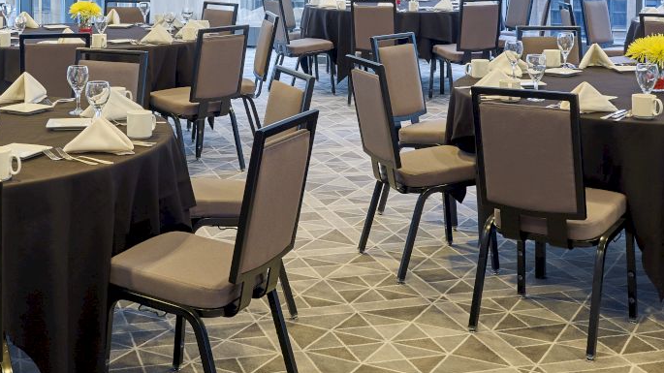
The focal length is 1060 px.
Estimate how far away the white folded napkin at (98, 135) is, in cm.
373.8
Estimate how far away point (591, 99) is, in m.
4.58
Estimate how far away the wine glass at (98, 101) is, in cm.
416.8
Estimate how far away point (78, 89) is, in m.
4.51
